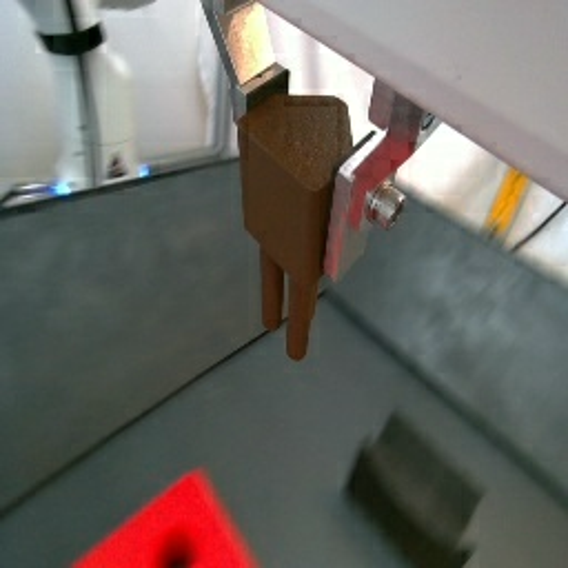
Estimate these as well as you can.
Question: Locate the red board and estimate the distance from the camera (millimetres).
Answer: [165, 533], 300 millimetres

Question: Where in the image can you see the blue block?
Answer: This image doesn't seem to have a blue block in it.

